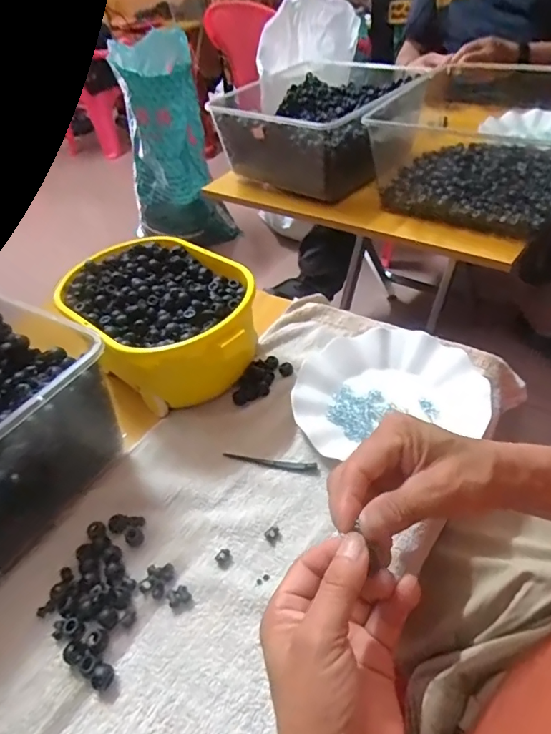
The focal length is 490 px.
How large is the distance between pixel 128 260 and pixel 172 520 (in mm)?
306

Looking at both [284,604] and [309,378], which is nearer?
[284,604]

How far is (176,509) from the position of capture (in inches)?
17.21

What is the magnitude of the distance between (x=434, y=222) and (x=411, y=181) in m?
0.092

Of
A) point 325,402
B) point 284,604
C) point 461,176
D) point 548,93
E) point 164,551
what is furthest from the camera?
point 548,93

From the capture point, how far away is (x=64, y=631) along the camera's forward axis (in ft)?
1.218

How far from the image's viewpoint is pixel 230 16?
1.697 metres

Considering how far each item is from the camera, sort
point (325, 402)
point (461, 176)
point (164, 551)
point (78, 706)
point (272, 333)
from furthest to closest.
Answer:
point (461, 176) > point (272, 333) > point (325, 402) > point (164, 551) > point (78, 706)

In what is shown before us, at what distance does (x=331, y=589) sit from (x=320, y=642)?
29 millimetres

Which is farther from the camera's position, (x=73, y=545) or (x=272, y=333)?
(x=272, y=333)

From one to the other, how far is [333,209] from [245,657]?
679 millimetres

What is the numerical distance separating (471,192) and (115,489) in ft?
2.154

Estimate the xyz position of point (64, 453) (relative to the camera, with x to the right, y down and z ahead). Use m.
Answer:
(-0.184, 0.075, 0.427)

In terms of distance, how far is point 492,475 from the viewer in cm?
31.1

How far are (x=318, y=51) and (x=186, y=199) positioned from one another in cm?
60.2

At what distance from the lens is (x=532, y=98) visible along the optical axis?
45.27 inches

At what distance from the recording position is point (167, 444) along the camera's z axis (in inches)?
19.37

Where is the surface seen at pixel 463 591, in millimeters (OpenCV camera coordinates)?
(162, 194, 424)

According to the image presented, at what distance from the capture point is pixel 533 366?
1.287 metres

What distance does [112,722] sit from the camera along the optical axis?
0.329m

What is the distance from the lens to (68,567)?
40.8cm

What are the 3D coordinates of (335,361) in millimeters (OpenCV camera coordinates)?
(64, -6, 528)

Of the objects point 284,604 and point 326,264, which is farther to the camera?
point 326,264
